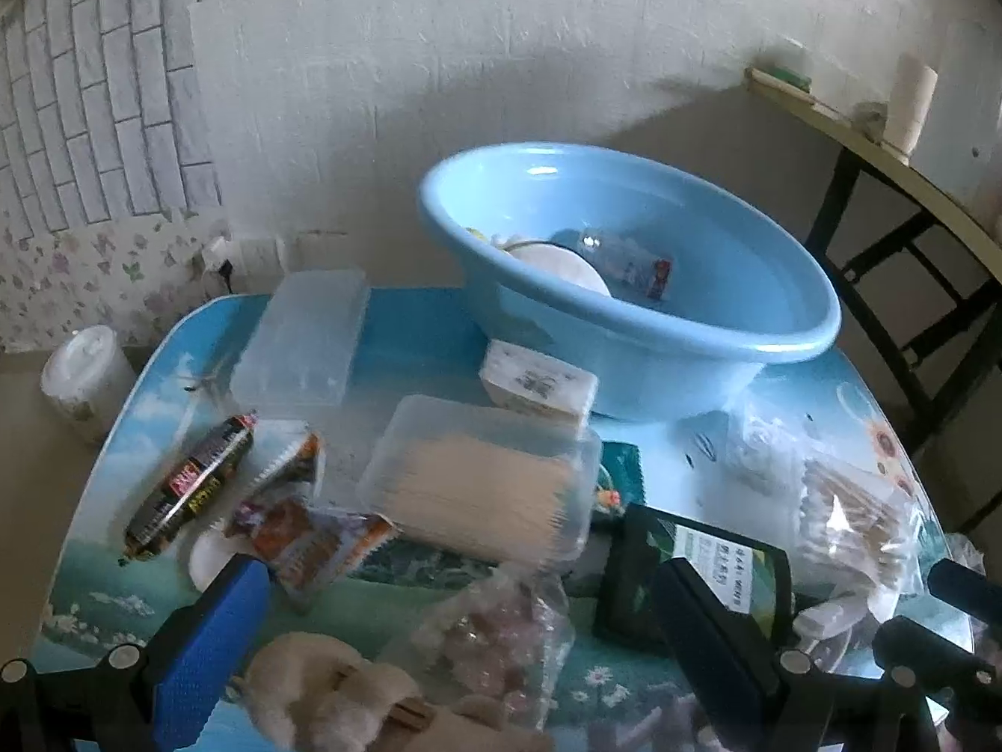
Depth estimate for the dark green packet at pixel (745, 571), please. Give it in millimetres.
162 millimetres
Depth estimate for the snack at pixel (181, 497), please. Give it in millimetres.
182 millimetres
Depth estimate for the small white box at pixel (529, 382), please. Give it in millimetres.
181 millimetres
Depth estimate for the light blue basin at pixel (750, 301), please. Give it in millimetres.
261 millimetres
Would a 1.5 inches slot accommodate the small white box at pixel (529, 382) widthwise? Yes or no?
Yes
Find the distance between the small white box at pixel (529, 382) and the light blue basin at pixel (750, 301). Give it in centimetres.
20.3 centimetres
